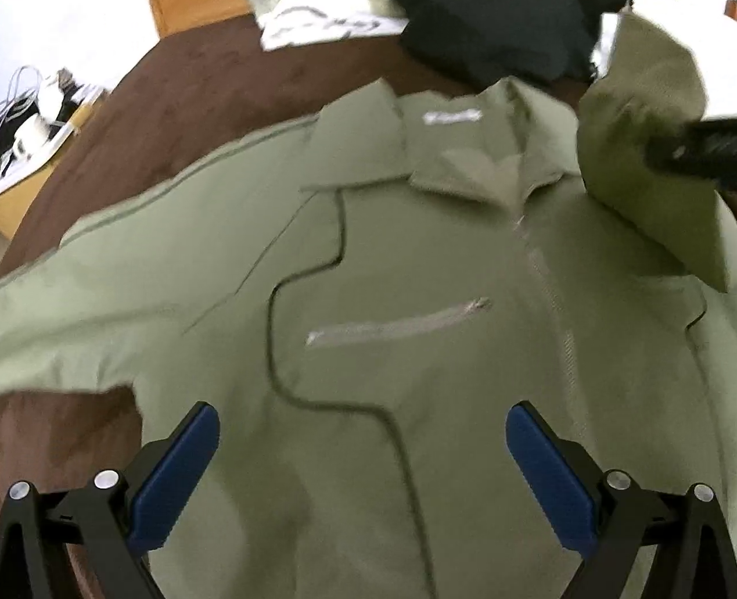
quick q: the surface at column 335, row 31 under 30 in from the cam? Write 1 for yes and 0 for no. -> 1
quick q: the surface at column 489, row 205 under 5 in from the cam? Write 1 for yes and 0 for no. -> 0
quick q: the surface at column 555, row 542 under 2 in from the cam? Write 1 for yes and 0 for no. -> 0
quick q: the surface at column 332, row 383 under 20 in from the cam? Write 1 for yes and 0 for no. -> 1
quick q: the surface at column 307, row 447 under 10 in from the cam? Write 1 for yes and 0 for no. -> 1
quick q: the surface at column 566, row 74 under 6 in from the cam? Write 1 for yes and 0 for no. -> 0
